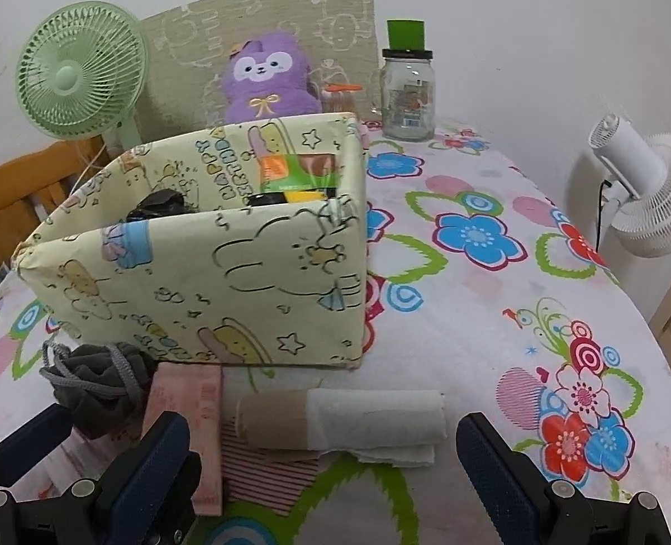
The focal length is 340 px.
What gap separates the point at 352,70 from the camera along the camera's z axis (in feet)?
1.752

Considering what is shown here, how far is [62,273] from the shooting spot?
133mm

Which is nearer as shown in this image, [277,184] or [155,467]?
[155,467]

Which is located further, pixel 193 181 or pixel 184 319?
pixel 193 181

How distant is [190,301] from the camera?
146mm

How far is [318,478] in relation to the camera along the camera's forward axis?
13.3cm

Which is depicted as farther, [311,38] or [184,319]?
[311,38]

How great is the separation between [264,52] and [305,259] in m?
0.489

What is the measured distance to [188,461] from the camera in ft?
0.329

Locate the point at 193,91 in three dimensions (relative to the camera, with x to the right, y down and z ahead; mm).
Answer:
(-257, -347, 540)

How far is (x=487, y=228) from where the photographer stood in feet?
0.929

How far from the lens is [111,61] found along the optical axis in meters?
0.313

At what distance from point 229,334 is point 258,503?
8.3 centimetres

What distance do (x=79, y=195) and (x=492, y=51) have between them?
0.662 m

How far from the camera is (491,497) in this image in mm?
75

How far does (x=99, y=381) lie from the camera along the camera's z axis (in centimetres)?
13.7

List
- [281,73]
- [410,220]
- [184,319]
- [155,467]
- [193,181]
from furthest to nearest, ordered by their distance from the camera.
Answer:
[281,73]
[410,220]
[193,181]
[184,319]
[155,467]

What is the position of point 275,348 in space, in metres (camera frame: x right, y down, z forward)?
(-0.030, 0.038, 0.168)

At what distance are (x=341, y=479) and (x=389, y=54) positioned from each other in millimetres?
493

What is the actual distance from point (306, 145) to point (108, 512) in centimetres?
24.6

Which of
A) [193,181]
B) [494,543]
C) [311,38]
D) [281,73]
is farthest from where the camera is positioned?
[311,38]

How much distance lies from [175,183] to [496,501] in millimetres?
298

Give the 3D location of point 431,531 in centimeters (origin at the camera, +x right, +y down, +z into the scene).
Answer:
(4.2, 10.6, 11.0)
